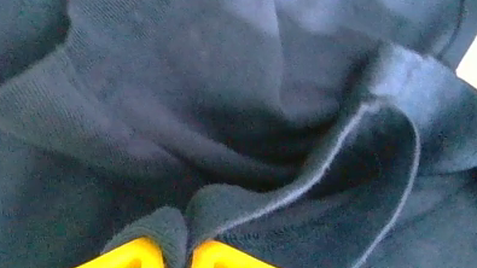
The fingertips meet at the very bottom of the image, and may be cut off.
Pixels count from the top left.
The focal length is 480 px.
<question>Would the gripper still be short of the navy cloth located at <215, 4> after advancing 9 cm in the direction it points?
A) No B) Yes</question>
<answer>A</answer>
<question>wrist cam: the navy cloth located at <215, 4> above or below the jaws' center line, how far
A) down by 3.4 cm B) up by 3.4 cm</question>
<answer>B</answer>
<question>Should the hand be moved left or right to match up with the navy cloth located at <215, 4>?
A) left B) right</question>
<answer>B</answer>
